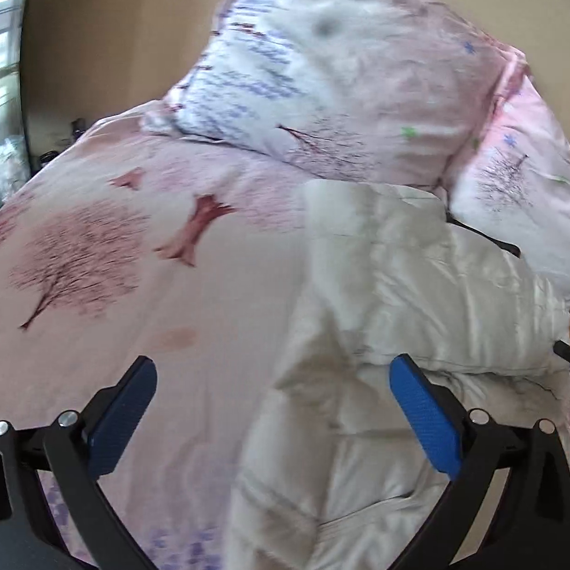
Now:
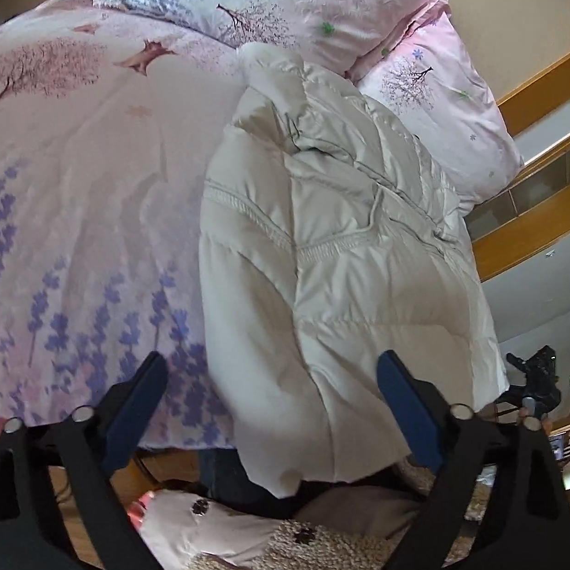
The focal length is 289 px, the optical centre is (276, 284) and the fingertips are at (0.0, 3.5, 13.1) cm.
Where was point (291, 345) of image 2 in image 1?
out of view
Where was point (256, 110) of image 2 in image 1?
[307, 345]
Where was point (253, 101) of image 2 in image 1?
[307, 321]
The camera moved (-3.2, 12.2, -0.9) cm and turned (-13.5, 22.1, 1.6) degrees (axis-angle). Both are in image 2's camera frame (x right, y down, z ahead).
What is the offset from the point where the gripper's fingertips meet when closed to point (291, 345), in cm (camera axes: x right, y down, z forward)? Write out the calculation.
Match in image 1: out of view, so can't triangulate
Estimated depth: about 12.2 cm
Right of the camera = (x - centre x) * depth / focal length = (291 - 276) * 12.2 / 289 = 0.6 cm
Down from the camera = (y - centre y) * depth / focal length = (345 - 284) * 12.2 / 289 = 2.6 cm
Offset = (right, down, depth) - fingertips = (0.6, 2.6, 12.2) - (0.0, 3.5, 13.1) = (0.6, -0.9, -0.9) cm
Would closing now pinch that exact spot? maybe
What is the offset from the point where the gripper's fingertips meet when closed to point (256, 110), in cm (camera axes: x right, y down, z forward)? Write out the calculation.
Match in image 1: (307, 345)
Lens distortion: too large to triangulate
Estimated depth: about 18.4 cm
Right of the camera: about -1.5 cm
Down from the camera: about -12.7 cm
Offset = (right, down, depth) - fingertips = (-1.5, -12.7, 18.4) - (0.0, 3.5, 13.1) = (-1.5, -16.2, 5.3) cm
Would closing now pinch that exact spot? no
